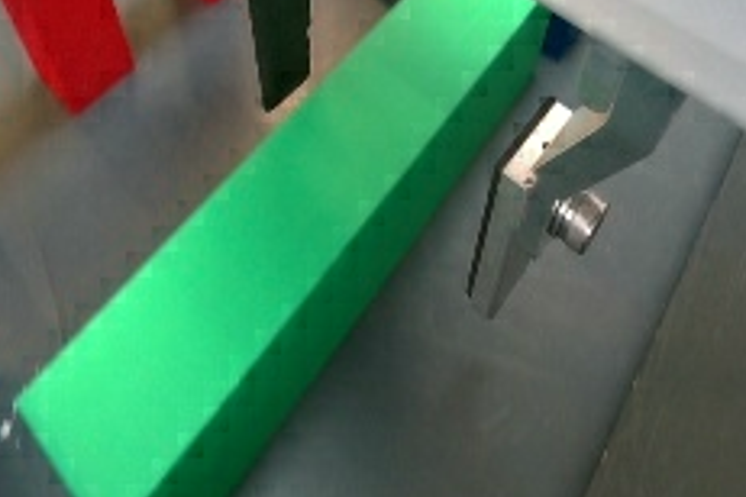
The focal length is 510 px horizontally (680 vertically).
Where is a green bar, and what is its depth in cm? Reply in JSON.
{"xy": [166, 398], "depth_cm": 11.5}
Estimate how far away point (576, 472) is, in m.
0.14
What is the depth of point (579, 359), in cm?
15.9
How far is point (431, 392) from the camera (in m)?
0.15
